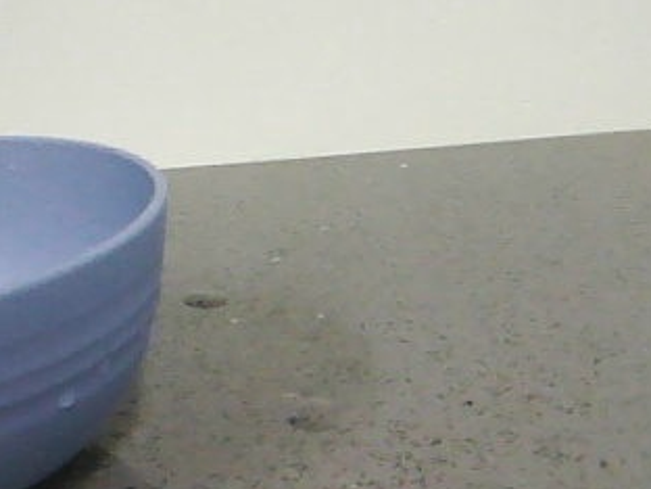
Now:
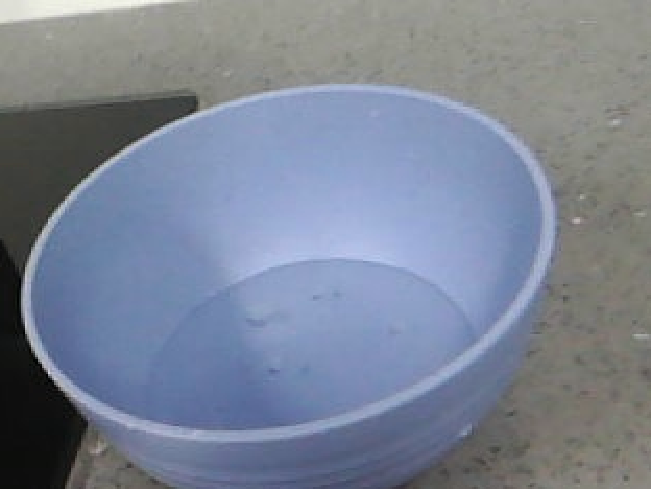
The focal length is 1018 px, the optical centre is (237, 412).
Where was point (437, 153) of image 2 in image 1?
[73, 203]
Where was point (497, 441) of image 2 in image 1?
[133, 482]
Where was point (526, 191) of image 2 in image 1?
[144, 191]
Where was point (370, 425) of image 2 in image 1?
out of view
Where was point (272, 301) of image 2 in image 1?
out of view
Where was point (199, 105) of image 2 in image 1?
out of view
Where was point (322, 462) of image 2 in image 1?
out of view
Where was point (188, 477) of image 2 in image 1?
out of view
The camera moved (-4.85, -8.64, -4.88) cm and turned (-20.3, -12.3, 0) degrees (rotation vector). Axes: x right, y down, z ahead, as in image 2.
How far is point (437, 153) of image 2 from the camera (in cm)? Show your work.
Same point in image 1: (73, 203)
Lens distortion: small
With the camera's turn undone = (73, 203) rotated by (20.3, 12.3, 0) degrees = (287, -217)
Parallax in y = -217 - 153 = -370 px
Pixels from centre = -217 - 412 = -629 px
Depth = (focal length * move down - pixels from centre * move ahead) / parallax = (1018 * (-8.64) - (-629) * (-4.88)) / (-370) = (-8795.52 - 3069.52) / (-370) = -11865.04 / (-370) = 32.1 cm
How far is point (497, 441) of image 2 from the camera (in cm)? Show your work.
Same point in image 1: (133, 482)
Lens distortion: small
With the camera's turn undone = (133, 482) rotated by (20.3, 12.3, 0) degrees = (355, 111)
Parallax in y = 111 - 441 = -330 px
Pixels from centre = 111 - 412 = -301 px
Depth = (focal length * move down - pixels from centre * move ahead) / parallax = (1018 * (-8.64) - (-301) * (-4.88)) / (-330) = (-8795.52 - 1468.88) / (-330) = -10264.4 / (-330) = 31.1 cm
